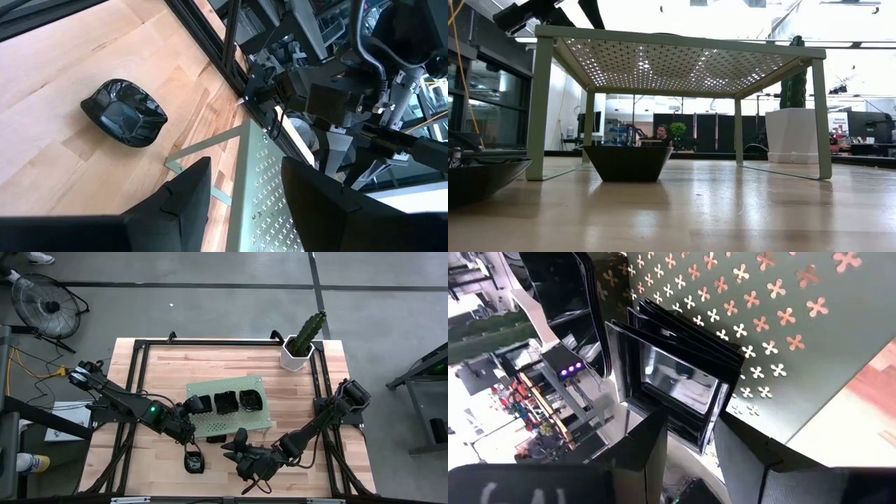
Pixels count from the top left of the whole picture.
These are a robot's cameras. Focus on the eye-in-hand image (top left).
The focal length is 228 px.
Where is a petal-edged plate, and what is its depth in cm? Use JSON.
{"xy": [125, 111], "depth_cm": 27.0}
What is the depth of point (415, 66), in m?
0.192
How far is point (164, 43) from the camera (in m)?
0.410
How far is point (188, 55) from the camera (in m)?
0.454
